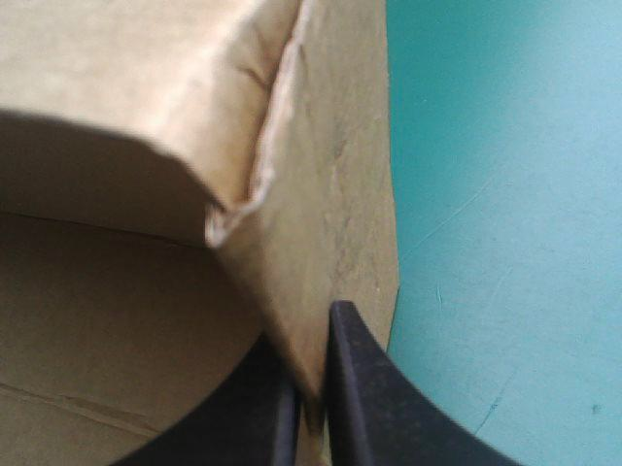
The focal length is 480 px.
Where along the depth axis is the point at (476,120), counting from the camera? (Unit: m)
0.285m.
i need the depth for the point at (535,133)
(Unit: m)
0.269m.
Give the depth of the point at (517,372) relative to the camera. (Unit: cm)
20.1cm.
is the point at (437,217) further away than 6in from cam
Yes.
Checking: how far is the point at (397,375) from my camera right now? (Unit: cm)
8.5cm.
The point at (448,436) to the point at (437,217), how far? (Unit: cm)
19.5cm.
